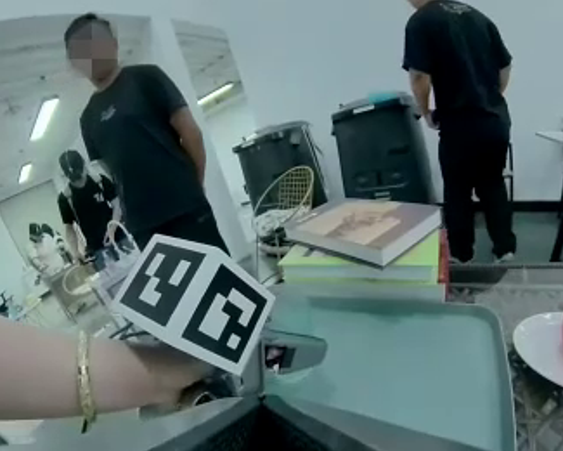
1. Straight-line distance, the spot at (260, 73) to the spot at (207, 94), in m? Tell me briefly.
The spot at (207, 94) lies at a distance from the spot at (260, 73) of about 2.162 m.
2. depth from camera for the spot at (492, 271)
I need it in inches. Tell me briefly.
The depth of the spot at (492, 271) is 15.1 in.
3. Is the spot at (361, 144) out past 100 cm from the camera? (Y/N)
Y.
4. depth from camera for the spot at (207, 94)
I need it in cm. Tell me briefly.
The z-distance from the camera to the spot at (207, 94) is 423.7 cm.
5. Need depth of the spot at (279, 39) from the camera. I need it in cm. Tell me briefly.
Seen from the camera, the spot at (279, 39) lies at a depth of 227.4 cm.
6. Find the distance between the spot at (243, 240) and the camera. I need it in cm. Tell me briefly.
In camera coordinates, the spot at (243, 240) has a depth of 256.7 cm.
